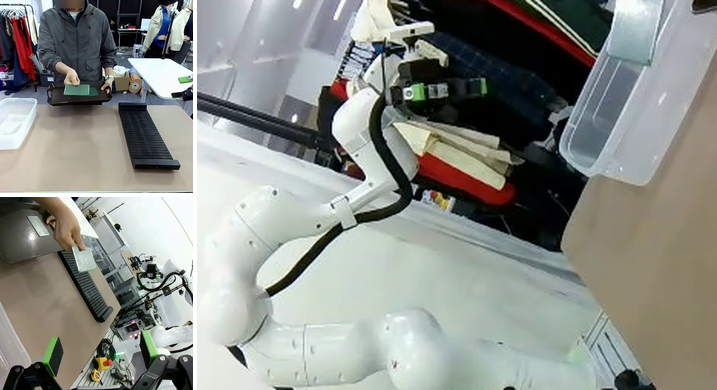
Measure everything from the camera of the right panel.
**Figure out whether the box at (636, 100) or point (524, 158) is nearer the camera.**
the box at (636, 100)

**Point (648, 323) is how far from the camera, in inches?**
26.6 inches

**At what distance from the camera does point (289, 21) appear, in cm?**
529.4 centimetres

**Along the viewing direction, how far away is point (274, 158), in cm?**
224.0 centimetres

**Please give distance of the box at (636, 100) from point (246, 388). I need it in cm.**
201.2 centimetres

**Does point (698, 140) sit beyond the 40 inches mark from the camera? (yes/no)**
no

